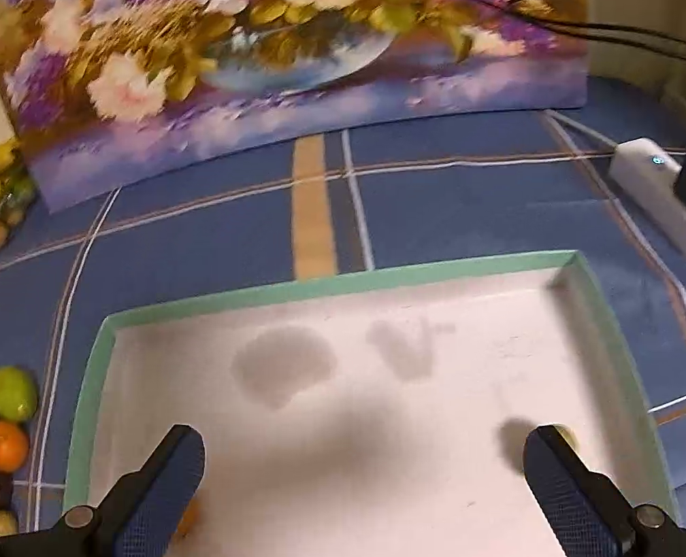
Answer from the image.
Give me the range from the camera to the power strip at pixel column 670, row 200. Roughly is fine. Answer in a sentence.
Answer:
Relative to the camera, the power strip at pixel column 670, row 200 sits at a depth of 235 mm.
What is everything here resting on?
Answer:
A blue cloth with crossing stripes
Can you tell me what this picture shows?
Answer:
A gripper's two dark fingers reach over a shallow white tray with a green rim on a blue striped cloth, with a floral painting behind it and some colorful round items at the left edge.
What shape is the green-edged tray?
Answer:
It looks rectangular.
